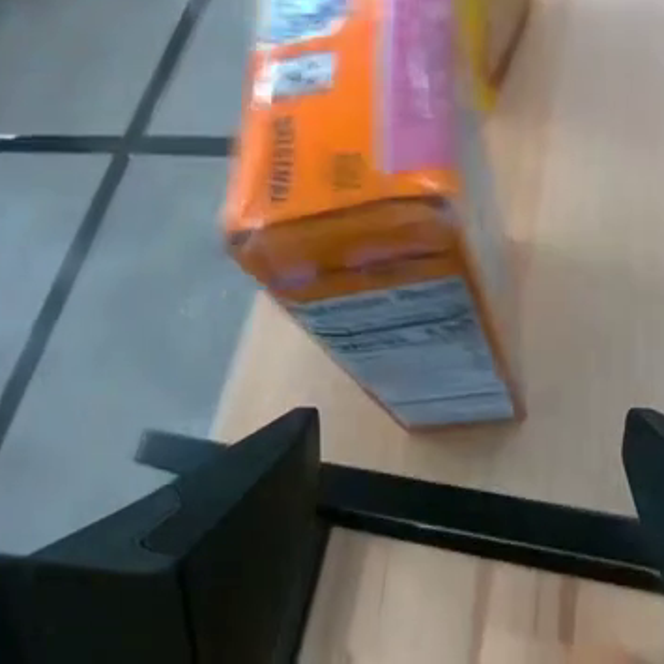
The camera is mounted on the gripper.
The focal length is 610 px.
Sideways, where's the orange box at [365, 225] compared to the fingertips, in inches?
0.8 inches to the left
